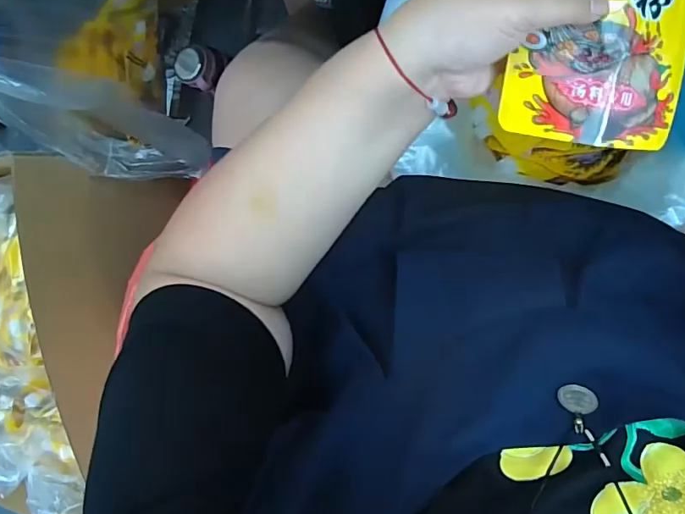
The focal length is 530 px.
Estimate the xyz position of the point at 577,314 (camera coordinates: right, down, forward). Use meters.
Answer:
(0.160, 0.044, 0.339)

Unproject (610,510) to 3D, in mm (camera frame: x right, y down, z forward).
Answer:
(123, 137, 222)

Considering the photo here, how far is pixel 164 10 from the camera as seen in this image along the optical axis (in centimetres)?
101.7

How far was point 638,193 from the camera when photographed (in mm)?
493

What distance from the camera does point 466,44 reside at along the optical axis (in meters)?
0.249

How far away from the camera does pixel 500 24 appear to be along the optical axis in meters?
0.242

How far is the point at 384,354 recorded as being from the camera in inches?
13.24

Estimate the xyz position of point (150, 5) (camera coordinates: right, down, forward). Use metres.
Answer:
(-0.346, -0.383, 0.760)

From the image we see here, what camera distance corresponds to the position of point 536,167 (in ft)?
2.062

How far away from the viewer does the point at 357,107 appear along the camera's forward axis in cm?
27.2

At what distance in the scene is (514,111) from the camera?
278 mm

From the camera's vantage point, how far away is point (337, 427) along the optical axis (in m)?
0.274
